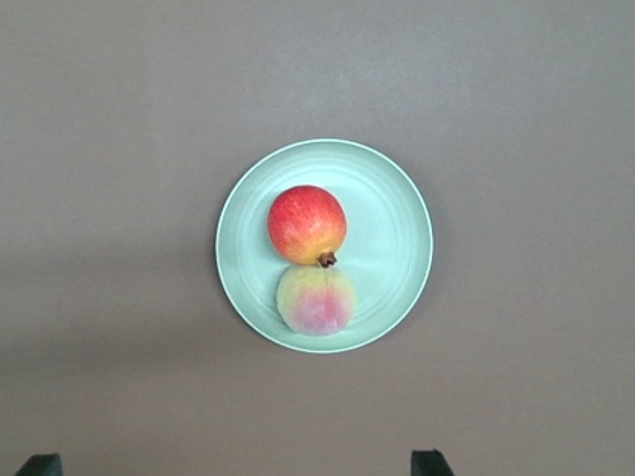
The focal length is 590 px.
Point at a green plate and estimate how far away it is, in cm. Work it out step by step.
Location: (386, 252)
Edge pixels: (215, 245), (432, 245)
Apparent size = 432 − 215 = 217 px
Physical size ≈ 22.4 cm
Depth = focal length × physical size ÷ apparent size = 590 × 22.4 ÷ 217 = 60.9 cm
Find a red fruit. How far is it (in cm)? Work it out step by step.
Location: (306, 221)
Edge pixels: (306, 185), (306, 264)
Apparent size = 264 − 185 = 79 px
Physical size ≈ 7.6 cm
Depth = focal length × physical size ÷ apparent size = 590 × 7.6 ÷ 79 = 56.8 cm
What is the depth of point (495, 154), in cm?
61.6
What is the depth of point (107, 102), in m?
0.61
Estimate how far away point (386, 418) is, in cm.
66.4
